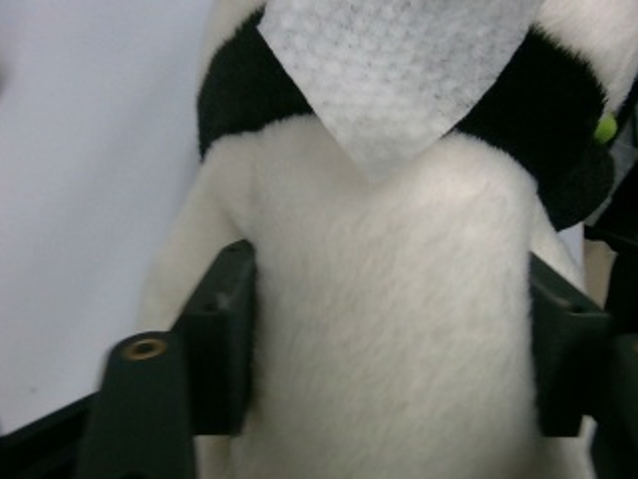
<question>Please report the distance between the lens and the wipe at (399, 68).
[A] 9.8cm
[B] 4.9cm</question>
<answer>A</answer>
<question>Give me the range from the camera to the surface at (543, 312).
[A] 0.8cm
[B] 1.6cm
[C] 7.2cm
[D] 3.4cm</question>
<answer>C</answer>
<question>Could you estimate how far the surface at (337, 274) is from the camera?
[A] 5.4cm
[B] 8.9cm</question>
<answer>B</answer>
<question>Please determine whether the surface at (553, 126) is closer to the camera than the surface at (407, 284).
[A] No
[B] Yes</question>
<answer>A</answer>
<question>Depth estimate for the surface at (461, 92), please.
[A] 9.8cm
[B] 80.1cm
[C] 39.8cm
[D] 19.8cm</question>
<answer>A</answer>
